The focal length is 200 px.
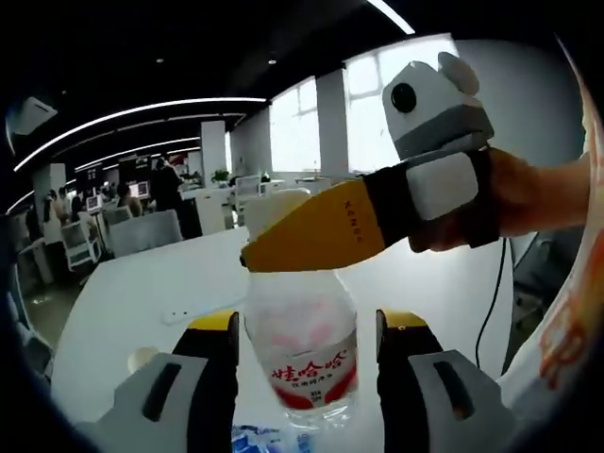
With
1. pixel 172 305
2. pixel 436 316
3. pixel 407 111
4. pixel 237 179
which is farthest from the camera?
pixel 237 179

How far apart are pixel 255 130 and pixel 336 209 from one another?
18.420 feet

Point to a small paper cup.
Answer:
[142, 359]

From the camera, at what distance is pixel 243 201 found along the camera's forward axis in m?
3.223

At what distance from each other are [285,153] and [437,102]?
423.4cm

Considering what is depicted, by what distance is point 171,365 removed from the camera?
4.7cm

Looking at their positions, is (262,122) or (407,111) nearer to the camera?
(407,111)

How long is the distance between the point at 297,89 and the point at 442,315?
164.76 inches

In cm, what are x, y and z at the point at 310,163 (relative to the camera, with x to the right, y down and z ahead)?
(5.7, -108.8, 348.6)

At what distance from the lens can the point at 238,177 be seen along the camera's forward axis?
307.4cm

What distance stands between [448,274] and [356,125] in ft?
8.569

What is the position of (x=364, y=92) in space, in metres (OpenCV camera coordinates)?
(0.796, -1.834, 2.272)

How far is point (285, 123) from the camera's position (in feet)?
12.516

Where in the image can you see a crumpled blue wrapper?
(270, 439)

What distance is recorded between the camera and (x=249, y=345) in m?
0.319

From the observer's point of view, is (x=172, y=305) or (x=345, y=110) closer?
(x=172, y=305)

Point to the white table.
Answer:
(142,293)

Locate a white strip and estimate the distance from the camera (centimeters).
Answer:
(184, 314), 38.4 centimeters

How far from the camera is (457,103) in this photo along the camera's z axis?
0.240 ft

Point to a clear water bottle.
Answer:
(300, 373)

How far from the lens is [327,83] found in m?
2.649

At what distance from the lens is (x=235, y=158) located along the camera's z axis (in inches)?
241.32
